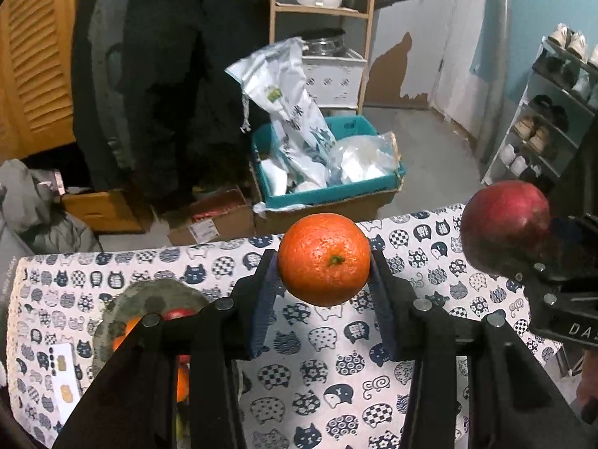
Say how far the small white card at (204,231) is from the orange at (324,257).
687 mm
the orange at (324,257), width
41 mm
